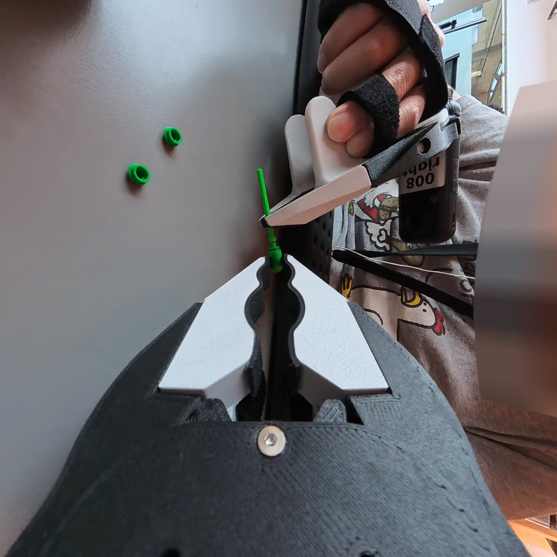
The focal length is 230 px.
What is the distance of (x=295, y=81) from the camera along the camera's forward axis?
221 millimetres

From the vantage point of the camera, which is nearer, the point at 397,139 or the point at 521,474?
the point at 397,139

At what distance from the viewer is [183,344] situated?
0.08 m

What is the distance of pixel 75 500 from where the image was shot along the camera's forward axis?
1.79 inches

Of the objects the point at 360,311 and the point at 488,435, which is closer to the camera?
the point at 360,311

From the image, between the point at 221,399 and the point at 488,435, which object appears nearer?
the point at 221,399

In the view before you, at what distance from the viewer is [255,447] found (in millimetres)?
49

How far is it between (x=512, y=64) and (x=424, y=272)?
21.554ft

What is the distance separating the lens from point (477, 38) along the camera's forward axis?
446.5 cm

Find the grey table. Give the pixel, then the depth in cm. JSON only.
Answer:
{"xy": [90, 271], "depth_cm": 8.4}

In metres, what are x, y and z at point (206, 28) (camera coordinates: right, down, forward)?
(-0.039, -0.135, 0.126)

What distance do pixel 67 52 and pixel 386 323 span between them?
321mm

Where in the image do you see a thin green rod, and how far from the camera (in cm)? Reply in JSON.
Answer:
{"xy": [263, 195], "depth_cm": 13.8}

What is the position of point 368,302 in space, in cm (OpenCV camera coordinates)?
(11.4, 3.0, 29.6)

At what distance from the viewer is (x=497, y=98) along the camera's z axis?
14.222 ft

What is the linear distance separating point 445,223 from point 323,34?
6.55 inches

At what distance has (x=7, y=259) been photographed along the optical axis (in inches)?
2.62

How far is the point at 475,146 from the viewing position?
0.30 m

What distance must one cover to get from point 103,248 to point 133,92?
0.07 meters
